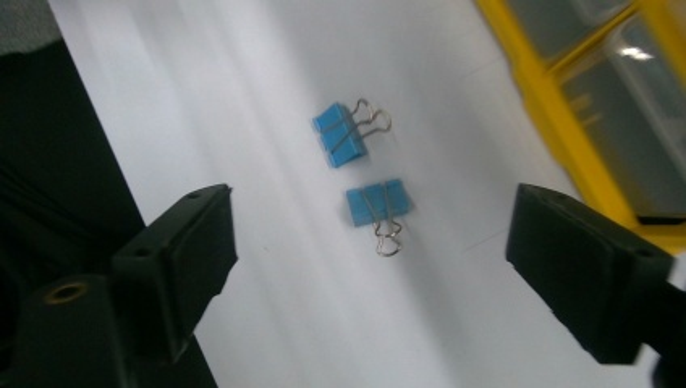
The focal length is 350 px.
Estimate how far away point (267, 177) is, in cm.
27.2
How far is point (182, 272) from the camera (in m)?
0.07
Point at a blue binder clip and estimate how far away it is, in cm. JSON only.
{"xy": [334, 123], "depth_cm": 26.0}
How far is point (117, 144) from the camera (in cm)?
27.7
